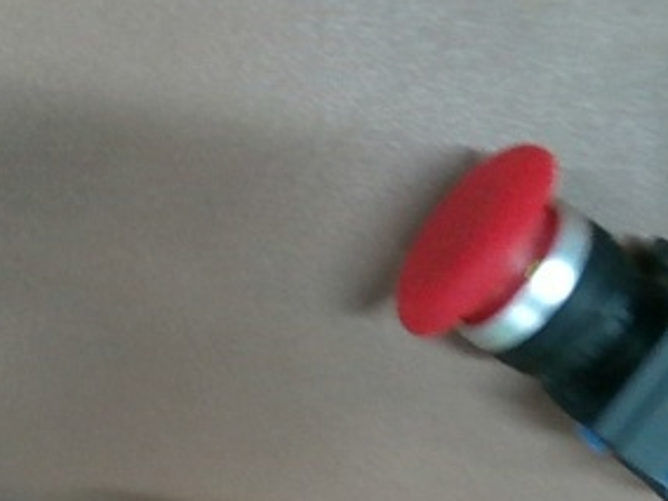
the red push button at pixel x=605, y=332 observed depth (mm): 154
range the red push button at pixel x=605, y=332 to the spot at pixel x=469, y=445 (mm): 43
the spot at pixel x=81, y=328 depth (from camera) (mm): 174
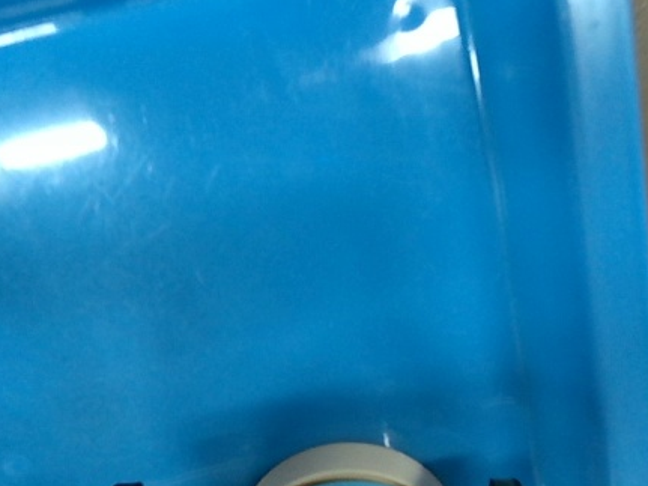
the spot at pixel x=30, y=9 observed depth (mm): 136
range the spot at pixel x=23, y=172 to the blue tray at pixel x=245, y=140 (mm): 56
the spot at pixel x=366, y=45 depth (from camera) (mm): 137
